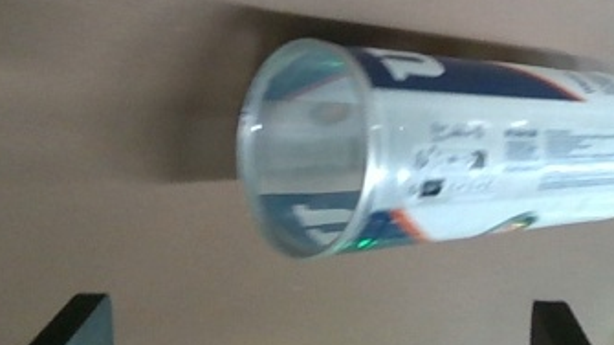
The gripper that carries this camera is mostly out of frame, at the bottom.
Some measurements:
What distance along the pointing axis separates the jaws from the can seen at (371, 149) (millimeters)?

64 millimeters

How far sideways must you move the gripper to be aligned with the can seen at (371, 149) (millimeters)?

12 millimeters to the right

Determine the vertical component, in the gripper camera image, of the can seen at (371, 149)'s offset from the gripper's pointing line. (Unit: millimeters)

32 millimeters up

